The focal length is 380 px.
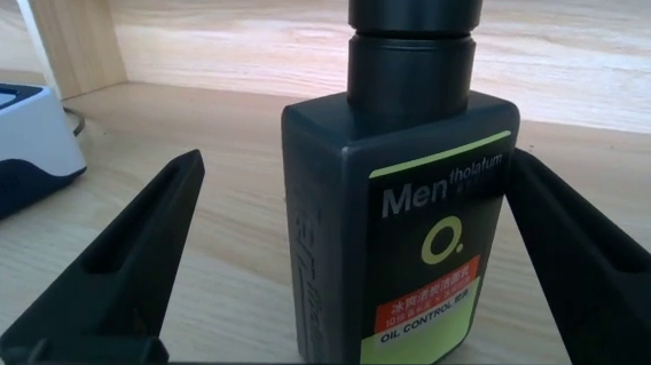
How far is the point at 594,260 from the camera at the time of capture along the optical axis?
0.078 meters

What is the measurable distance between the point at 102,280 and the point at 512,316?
0.520ft

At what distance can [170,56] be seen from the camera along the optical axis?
0.496 meters

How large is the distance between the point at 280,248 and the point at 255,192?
0.212 ft

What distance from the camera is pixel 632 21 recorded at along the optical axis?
0.989 feet

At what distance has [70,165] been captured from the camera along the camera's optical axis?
261 millimetres

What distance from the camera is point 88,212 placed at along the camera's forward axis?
0.777 ft

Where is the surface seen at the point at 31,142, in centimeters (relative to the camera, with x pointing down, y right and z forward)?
(-2.5, -18.5, 23.4)

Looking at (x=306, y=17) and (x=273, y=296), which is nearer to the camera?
(x=273, y=296)

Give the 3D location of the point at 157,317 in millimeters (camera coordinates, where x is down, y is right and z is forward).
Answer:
(31, -39, 86)

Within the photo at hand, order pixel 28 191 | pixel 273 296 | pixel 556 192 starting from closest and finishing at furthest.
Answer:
1. pixel 556 192
2. pixel 273 296
3. pixel 28 191

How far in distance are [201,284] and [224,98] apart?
322 mm

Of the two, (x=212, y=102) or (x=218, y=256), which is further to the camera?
(x=212, y=102)

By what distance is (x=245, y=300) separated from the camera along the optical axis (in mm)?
171

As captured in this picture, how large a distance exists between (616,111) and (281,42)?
34.4 cm

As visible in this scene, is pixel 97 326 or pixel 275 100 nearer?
pixel 97 326

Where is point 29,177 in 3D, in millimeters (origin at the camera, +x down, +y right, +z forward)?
(-3, -188, 236)

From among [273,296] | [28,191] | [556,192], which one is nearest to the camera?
[556,192]

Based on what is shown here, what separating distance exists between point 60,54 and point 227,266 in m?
0.409

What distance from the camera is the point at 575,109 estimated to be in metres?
0.353

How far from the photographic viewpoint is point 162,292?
0.290 feet

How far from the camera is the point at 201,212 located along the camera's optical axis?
23.6 centimetres

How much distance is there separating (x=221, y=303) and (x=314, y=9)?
1.089 ft
